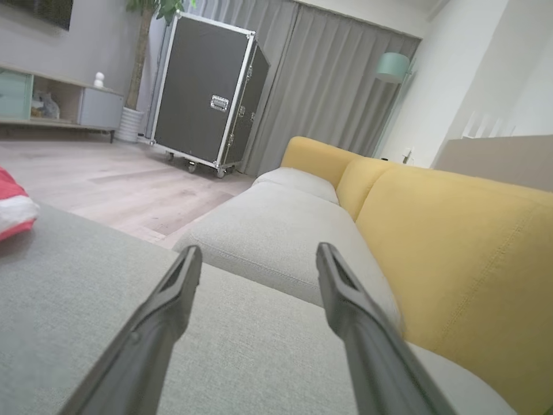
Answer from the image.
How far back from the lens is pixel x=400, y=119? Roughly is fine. About 2.9m
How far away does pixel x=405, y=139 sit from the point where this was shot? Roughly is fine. About 2.5m
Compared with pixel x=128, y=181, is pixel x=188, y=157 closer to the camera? Nope
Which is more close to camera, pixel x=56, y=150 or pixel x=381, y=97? Pixel x=56, y=150
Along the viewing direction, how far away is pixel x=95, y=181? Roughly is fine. About 1.7m
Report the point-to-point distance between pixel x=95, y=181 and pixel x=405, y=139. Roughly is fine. About 2.3m
